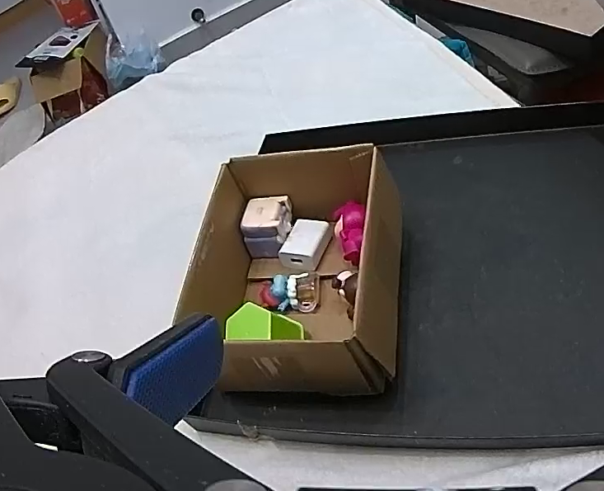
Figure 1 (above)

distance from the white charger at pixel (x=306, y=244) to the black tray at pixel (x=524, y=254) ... 19.7 cm
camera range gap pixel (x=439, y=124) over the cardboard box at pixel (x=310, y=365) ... 16.9 cm
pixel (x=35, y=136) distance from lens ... 177.5 cm
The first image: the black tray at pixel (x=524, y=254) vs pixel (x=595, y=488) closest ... Pixel (x=595, y=488)
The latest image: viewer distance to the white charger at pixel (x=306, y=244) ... 56.5 cm
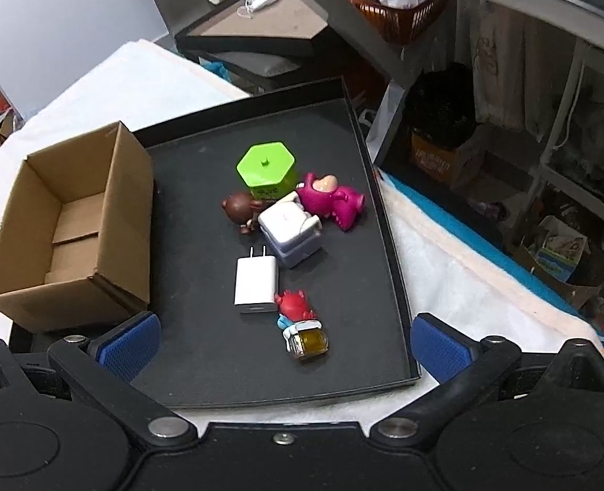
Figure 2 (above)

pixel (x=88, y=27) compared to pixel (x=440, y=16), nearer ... Pixel (x=440, y=16)
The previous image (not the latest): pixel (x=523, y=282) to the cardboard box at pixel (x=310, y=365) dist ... 19.9 cm
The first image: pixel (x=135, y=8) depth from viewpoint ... 170.0 cm
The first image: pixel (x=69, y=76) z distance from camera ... 166.6 cm
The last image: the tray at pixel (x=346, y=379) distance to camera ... 29.4 cm
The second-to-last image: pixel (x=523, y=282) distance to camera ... 50.3 cm
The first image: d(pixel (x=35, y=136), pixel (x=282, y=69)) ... 124.9 cm
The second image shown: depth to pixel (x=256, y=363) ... 31.3 cm
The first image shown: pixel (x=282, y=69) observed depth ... 82.5 cm
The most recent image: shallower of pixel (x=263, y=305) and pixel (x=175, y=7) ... Pixel (x=263, y=305)
